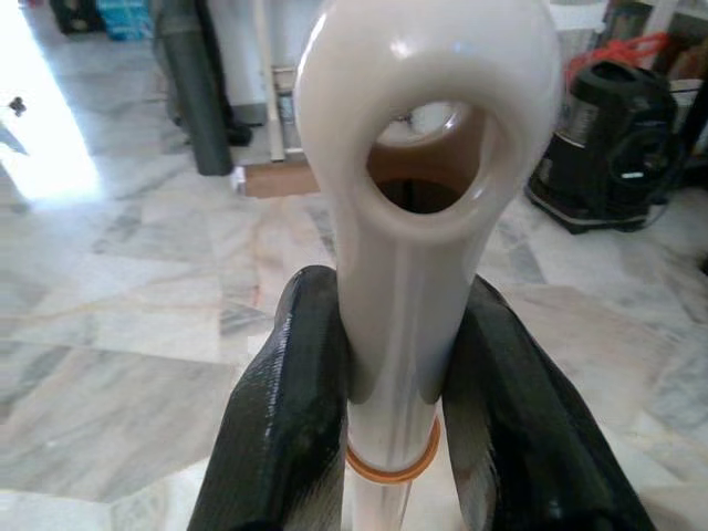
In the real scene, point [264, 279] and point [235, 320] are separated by 147 mm, point to point.
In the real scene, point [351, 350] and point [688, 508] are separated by 975 mm, point to point.
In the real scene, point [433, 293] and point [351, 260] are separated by 13 mm, point to point.
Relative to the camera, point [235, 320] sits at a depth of 1052 mm.
